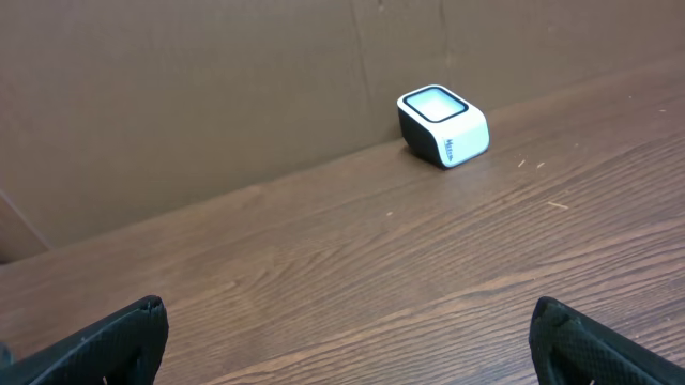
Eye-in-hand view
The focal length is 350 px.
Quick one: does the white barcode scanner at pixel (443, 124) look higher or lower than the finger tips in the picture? higher
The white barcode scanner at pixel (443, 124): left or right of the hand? right
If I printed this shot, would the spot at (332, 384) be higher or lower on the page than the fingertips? lower
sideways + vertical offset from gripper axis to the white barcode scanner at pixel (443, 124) 13.8cm to the right; 5.4cm down
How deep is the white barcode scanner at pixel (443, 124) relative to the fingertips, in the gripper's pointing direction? 40.7cm
